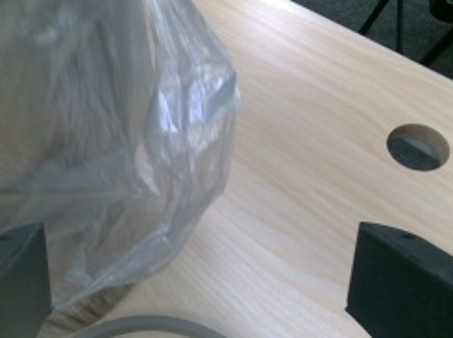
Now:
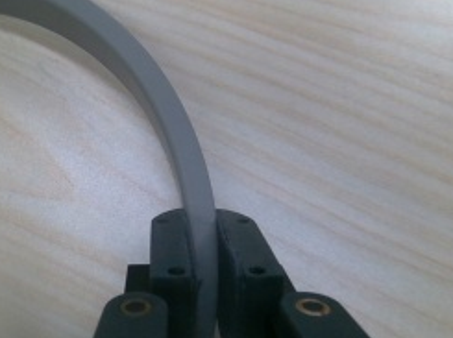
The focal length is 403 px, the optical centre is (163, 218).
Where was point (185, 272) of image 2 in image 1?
on the gripper
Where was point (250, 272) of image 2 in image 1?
on the gripper
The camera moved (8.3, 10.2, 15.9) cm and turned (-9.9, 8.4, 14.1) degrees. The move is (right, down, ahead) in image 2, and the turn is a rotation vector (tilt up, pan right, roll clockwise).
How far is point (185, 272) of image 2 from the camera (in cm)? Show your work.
In image 1: it moves with the camera, so can't triangulate
Depth ≈ 7.6 cm
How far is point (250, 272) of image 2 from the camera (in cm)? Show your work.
In image 1: it moves with the camera, so can't triangulate
Depth ≈ 7.6 cm
